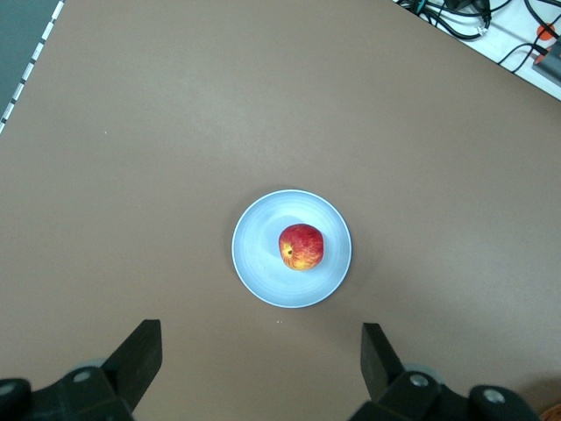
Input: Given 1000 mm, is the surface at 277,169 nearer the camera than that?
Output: yes
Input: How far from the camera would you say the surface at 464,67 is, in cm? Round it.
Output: 56 cm
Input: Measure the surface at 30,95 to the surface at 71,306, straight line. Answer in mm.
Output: 393 mm
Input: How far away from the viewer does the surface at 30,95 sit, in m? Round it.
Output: 0.61 m
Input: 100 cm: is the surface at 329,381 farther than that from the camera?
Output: no
